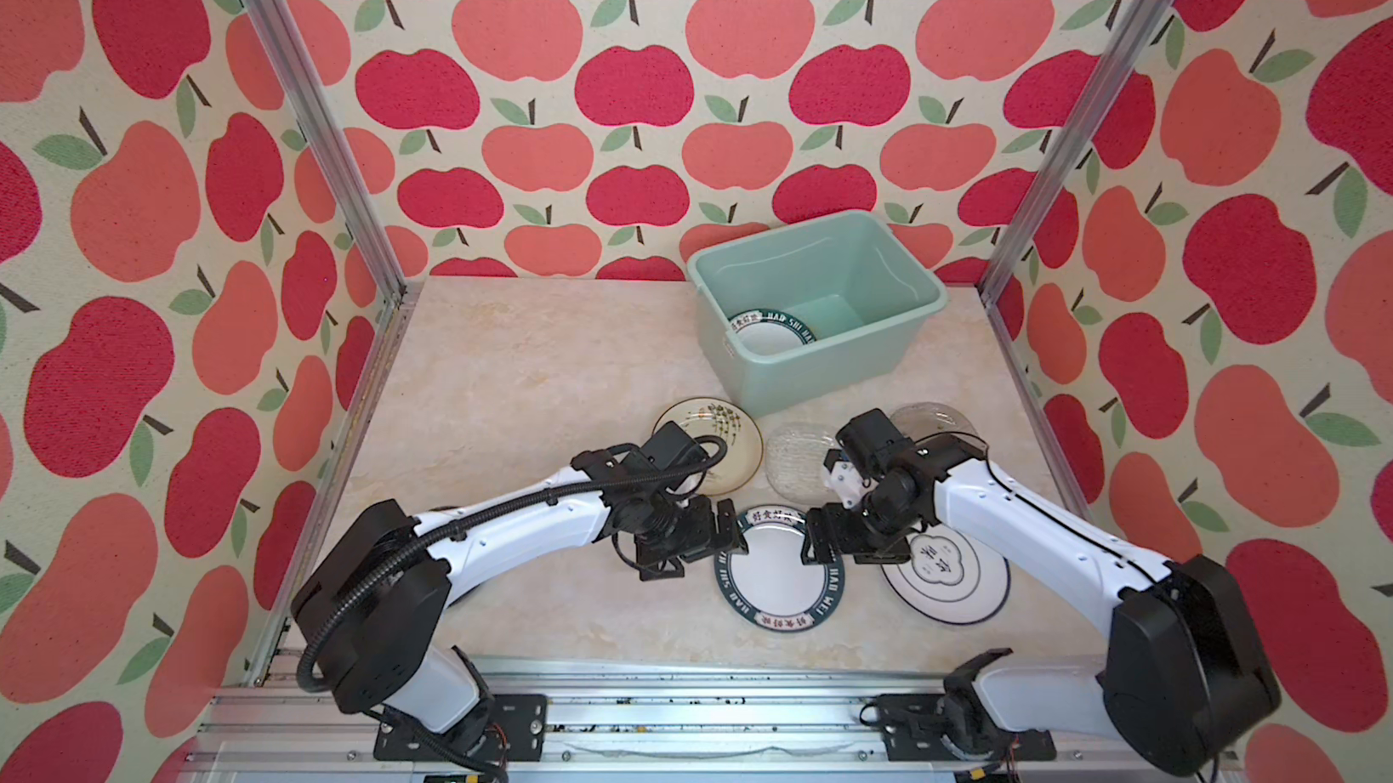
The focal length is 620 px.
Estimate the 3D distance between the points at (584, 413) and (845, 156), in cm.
62.6
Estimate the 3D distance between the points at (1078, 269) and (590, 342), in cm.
82.6
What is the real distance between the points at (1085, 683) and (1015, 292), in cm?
85.0
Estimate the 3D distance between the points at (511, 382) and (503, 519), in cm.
59.9
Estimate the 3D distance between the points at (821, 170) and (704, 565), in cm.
68.5
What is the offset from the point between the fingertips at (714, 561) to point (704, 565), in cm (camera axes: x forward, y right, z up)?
7.7, -0.8, -3.3
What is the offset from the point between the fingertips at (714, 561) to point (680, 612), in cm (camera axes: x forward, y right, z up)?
3.6, -4.3, -8.2
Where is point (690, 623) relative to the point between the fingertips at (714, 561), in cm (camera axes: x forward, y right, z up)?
2.4, -3.0, -9.2
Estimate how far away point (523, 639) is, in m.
0.82
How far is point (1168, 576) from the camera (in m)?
0.45
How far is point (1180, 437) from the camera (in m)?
0.81
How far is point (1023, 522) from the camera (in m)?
0.52
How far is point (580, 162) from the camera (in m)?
1.07
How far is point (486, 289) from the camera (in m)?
1.23
